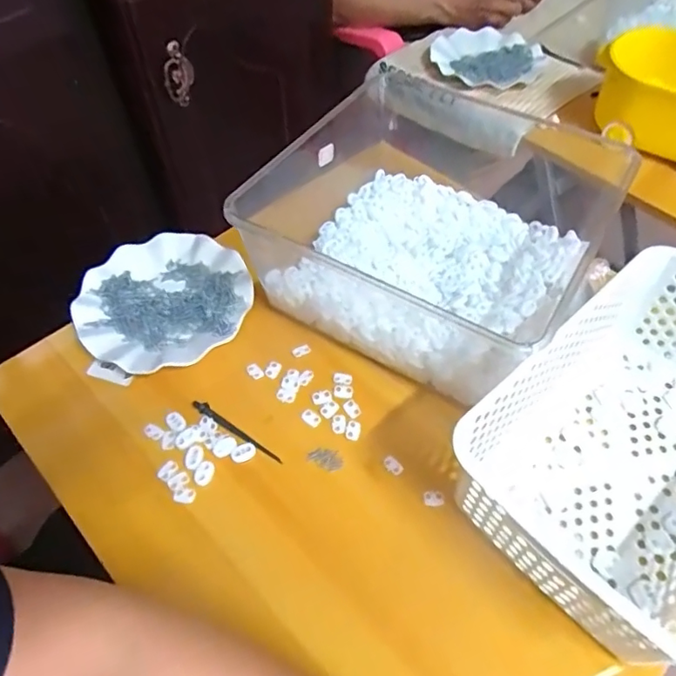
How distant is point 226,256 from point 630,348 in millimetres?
446

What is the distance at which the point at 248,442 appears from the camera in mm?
497

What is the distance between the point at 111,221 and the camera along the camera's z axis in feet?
2.847

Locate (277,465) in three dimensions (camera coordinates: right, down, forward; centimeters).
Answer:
(-5.5, 11.5, 48.8)

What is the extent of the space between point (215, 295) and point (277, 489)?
0.735ft

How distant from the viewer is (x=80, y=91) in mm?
744

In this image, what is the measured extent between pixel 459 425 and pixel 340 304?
0.674 ft

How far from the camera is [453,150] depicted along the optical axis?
0.920m

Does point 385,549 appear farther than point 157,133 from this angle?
No

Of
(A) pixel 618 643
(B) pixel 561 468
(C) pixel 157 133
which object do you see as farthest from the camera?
(C) pixel 157 133

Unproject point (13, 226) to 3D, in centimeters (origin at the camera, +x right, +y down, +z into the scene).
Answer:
(-47.1, -16.2, 78.4)

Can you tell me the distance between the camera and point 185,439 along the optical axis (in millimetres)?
499

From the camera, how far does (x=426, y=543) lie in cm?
45.1

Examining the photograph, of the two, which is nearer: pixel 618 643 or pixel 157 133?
pixel 618 643

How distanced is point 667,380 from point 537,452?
0.165m

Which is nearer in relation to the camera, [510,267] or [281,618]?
[281,618]

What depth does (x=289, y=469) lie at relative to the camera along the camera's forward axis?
48.6 centimetres

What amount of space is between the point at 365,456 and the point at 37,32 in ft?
2.024

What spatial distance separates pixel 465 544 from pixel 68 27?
2.383ft

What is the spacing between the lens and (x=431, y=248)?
0.621 m

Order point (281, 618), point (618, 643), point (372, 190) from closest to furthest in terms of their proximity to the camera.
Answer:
point (618, 643)
point (281, 618)
point (372, 190)

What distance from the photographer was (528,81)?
859mm

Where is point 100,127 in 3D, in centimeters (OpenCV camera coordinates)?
(-35.6, -31.6, 81.1)
